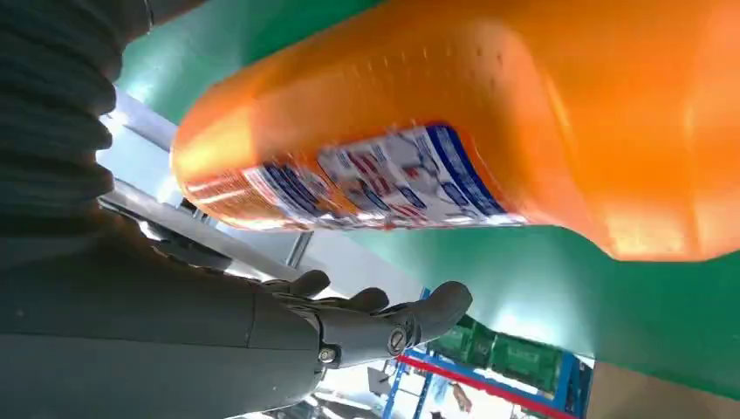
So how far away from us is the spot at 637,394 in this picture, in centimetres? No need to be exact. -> About 50cm.
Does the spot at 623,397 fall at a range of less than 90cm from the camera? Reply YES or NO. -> YES.
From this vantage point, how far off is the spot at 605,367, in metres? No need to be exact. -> About 0.53m.
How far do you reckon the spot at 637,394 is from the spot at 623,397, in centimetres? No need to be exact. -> About 2cm.
